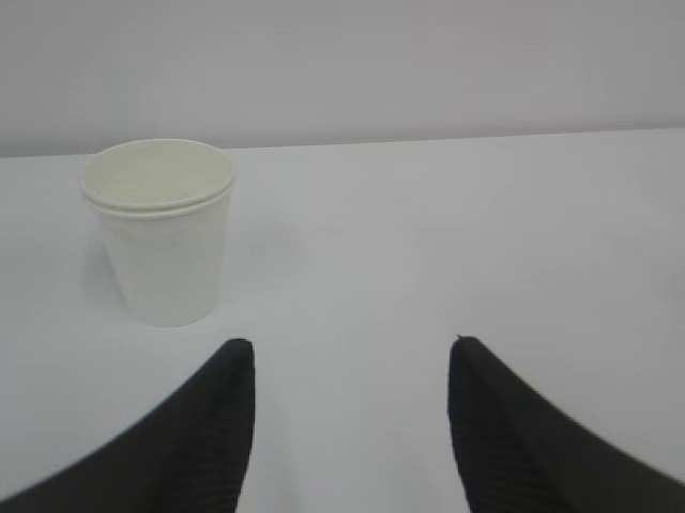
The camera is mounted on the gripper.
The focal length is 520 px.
[request] how far the spot at pixel <339, 473> from the spot at pixel <236, 464>
A. 0.59 m
B. 0.29 m
C. 1.22 m
D. 0.14 m
[reply] D
[request] I want to know how far the spot at pixel <639, 241> is from the camera.
A. 0.41 m
B. 1.59 m
C. 0.80 m
D. 3.15 m
[reply] A
[request] Is the spot at pixel <421, 236> less than 0.2 m from the camera?
A. No
B. Yes
[reply] A
